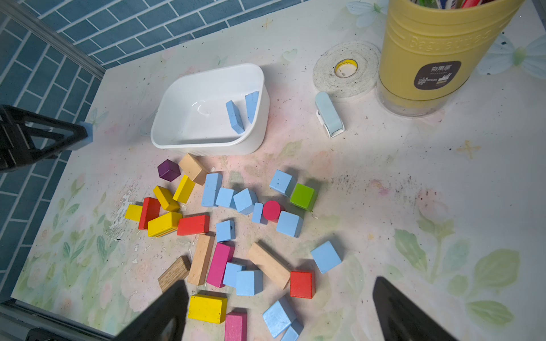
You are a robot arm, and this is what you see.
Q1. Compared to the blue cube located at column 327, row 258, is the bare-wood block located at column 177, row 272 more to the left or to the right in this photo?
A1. left

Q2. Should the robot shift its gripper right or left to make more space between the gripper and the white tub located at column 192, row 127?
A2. right

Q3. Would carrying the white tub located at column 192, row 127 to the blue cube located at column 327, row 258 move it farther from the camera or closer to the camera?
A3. closer

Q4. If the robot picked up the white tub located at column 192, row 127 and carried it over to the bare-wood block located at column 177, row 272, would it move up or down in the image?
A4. down

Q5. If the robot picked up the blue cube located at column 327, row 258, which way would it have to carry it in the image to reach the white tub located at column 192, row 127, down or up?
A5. up

